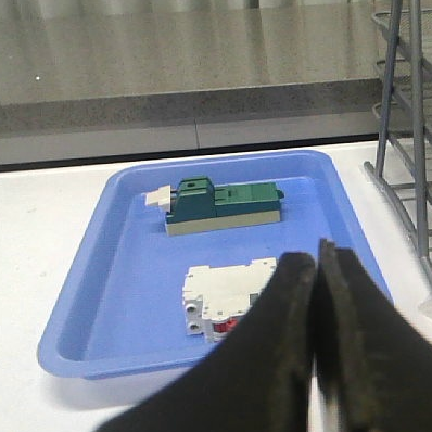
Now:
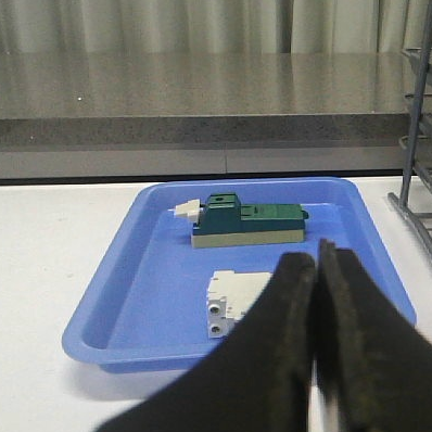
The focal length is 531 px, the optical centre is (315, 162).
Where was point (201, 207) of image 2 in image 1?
[172, 194]
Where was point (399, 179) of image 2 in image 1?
[374, 146]
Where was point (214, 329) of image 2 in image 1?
[193, 327]
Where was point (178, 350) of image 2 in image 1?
[156, 357]
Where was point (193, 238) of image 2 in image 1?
[167, 226]
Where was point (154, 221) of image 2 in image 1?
[126, 209]
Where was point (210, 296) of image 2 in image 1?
[185, 296]
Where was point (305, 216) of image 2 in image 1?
[280, 196]
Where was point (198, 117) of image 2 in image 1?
[163, 94]
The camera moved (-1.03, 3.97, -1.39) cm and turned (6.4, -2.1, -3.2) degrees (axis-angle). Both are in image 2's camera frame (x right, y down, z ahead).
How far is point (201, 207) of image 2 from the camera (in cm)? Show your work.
Same point in image 1: (172, 194)
Lens distortion: small
Corrected for the turn = (172, 194) rotated by (-6.4, 2.1, 3.2) degrees = (188, 246)
Disparity in y = 246 − 207 = 39 px
Pixels from centre = 246 − 162 = 84 px
Depth = (focal length × move down − pixels from centre × move ahead) ÷ disparity = (531 × 3.97 − 84 × (-1.39)) ÷ 39 = (2108.07 − (-116.76)) ÷ 39 = 2224.83 ÷ 39 = 57.0 cm
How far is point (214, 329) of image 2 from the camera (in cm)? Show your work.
Same point in image 1: (193, 327)
Lens distortion: small
Corrected for the turn = (193, 327) rotated by (-6.4, 2.1, 3.2) degrees = (198, 386)
Disparity in y = 386 − 329 = 57 px
Pixels from centre = 386 − 162 = 224 px
Depth = (focal length × move down − pixels from centre × move ahead) ÷ disparity = (531 × 3.97 − 224 × (-1.39)) ÷ 57 = (2108.07 − (-311.36)) ÷ 57 = 2419.43 ÷ 57 = 42.4 cm
